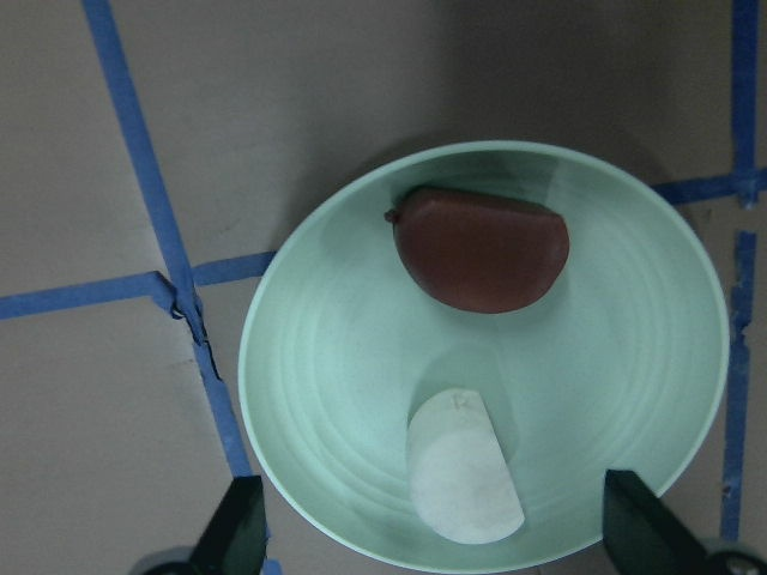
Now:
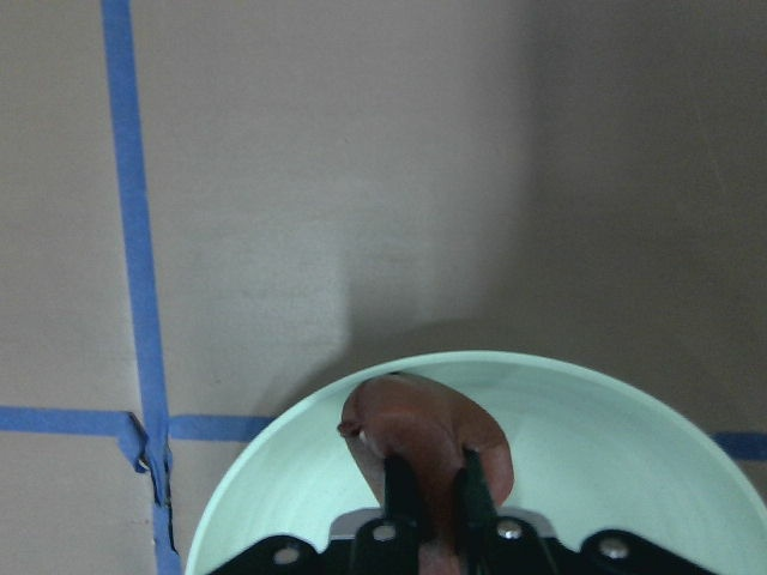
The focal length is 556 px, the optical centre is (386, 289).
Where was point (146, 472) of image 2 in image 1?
[182, 319]
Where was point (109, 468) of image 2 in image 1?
[149, 323]
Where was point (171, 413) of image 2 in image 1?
[193, 265]
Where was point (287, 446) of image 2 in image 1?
[299, 262]
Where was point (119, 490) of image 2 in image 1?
[162, 340]
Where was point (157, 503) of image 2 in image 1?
[196, 343]
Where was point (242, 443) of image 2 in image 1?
[260, 276]
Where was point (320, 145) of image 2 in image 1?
out of view
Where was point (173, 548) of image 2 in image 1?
[218, 377]
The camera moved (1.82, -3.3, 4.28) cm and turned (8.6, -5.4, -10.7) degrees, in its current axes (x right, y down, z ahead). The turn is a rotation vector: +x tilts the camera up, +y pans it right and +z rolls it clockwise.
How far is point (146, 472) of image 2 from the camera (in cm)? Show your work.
Match in image 1: (182, 319)
Lens distortion: small
With the camera's turn undone = (182, 319) rotated by (-8.6, 5.4, 10.7) degrees = (227, 368)
Parallax in y = 368 - 472 = -104 px
Pixels from centre = 368 - 289 = 79 px
Depth = (focal length · move down - pixels from centre · move ahead) / parallax = (556 · (-3.3) - 79 · 4.28) / (-104) = (-1834.8 - 338.12) / (-104) = -2172.92 / (-104) = 20.9 cm
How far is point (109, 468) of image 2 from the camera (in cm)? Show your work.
Match in image 1: (149, 323)
Lens distortion: small
With the camera's turn undone = (149, 323) rotated by (-8.6, 5.4, 10.7) degrees = (196, 366)
Parallax in y = 366 - 468 = -102 px
Pixels from centre = 366 - 289 = 77 px
Depth = (focal length · move down - pixels from centre · move ahead) / parallax = (556 · (-3.3) - 77 · 4.28) / (-102) = (-1834.8 - 329.56) / (-102) = -2164.36 / (-102) = 21.2 cm
